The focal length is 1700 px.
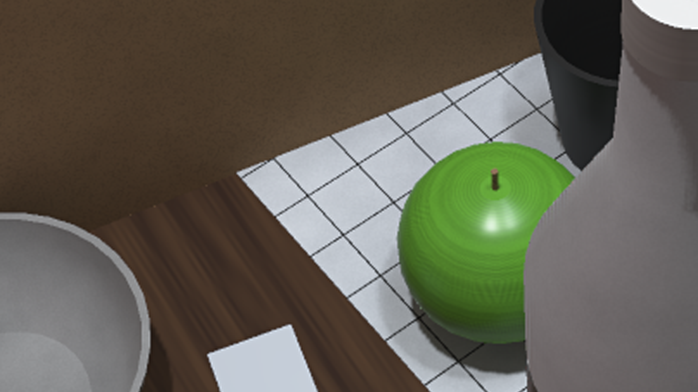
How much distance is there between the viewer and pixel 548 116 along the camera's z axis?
713 mm

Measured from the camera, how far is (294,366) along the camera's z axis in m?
0.619

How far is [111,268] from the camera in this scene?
25.36 inches

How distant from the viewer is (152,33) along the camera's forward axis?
0.631 meters

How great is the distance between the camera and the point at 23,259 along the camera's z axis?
667 millimetres

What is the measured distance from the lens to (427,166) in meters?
0.704

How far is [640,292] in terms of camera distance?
0.408 meters
